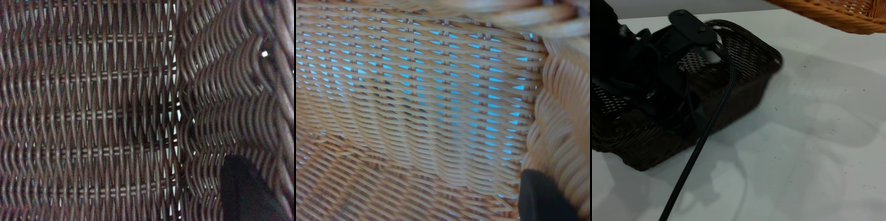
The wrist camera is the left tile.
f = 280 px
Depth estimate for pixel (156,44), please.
About 0.200 m.
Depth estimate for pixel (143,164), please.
About 0.197 m.
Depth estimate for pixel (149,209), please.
About 0.192 m.
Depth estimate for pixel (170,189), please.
About 0.194 m.
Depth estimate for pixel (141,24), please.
About 0.203 m.
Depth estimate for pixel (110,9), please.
About 0.202 m.
